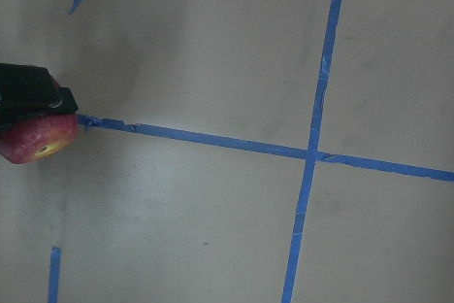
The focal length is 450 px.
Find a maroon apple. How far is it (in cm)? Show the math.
Location: (40, 136)
Opposite edges: (29, 118), (42, 157)
Size in the image = √((42 − 29)² + (157 − 118)²) = 41 px
Physical size ≈ 3.4 cm
Depth = focal length × physical size ÷ size in the image = 450 × 3.4 ÷ 41 = 37.3 cm
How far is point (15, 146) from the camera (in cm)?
36.4
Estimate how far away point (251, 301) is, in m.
0.484
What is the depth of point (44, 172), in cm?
45.6
